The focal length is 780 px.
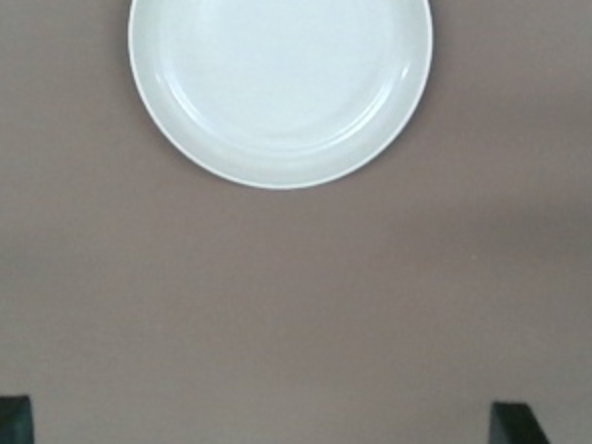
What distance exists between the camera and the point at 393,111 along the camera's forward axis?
520 millimetres

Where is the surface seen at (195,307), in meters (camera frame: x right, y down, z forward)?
(-0.075, 0.062, 0.590)

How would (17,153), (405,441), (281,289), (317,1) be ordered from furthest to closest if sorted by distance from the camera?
(405,441), (281,289), (17,153), (317,1)

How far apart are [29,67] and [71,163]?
7.3cm

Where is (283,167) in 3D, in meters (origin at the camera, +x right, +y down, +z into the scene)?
(-0.009, -0.039, 0.537)

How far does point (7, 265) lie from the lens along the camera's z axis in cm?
57.9

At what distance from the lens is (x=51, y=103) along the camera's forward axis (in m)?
0.536

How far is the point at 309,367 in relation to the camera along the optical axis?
1.993ft

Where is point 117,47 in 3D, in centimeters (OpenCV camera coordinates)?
(-12.2, -12.0, 52.1)

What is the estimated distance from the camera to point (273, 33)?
1.682ft

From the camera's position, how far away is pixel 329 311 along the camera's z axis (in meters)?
0.590

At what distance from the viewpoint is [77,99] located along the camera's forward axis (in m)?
0.534

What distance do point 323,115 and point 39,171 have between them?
20.5cm

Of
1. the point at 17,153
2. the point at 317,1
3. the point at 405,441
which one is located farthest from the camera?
the point at 405,441

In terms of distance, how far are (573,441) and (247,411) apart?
0.852ft

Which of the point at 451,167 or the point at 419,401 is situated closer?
the point at 451,167

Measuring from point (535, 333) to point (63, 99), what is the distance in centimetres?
38.8

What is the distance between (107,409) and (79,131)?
0.222 meters

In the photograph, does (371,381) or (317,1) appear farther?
(371,381)

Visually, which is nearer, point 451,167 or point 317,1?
point 317,1

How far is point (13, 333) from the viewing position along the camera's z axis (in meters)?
0.599

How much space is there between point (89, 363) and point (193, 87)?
0.760 ft

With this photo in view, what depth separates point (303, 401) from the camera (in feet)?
2.026
